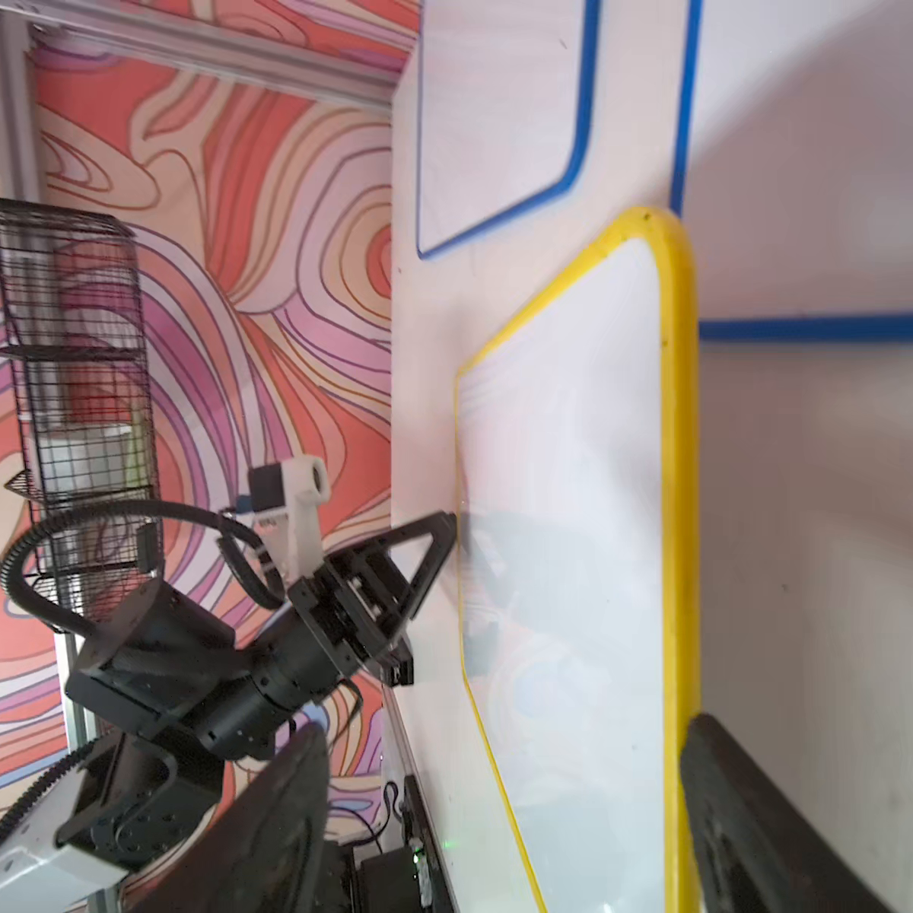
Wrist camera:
To aim the arm at the whiteboard at (506, 62), jog it 0.005 m left and 0.144 m up.
For the fingertips to be even with the whiteboard at (506, 62), the arm must advance 0.283 m.
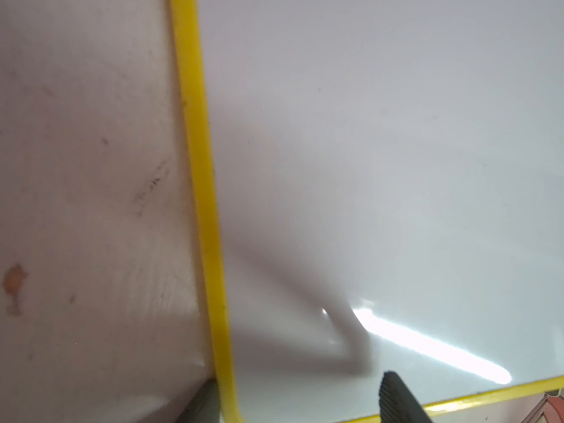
To aim the arm at the whiteboard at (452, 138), jog it 0.049 m right and 0.074 m up.
For the fingertips to be even with the whiteboard, the arm must advance 0.027 m.
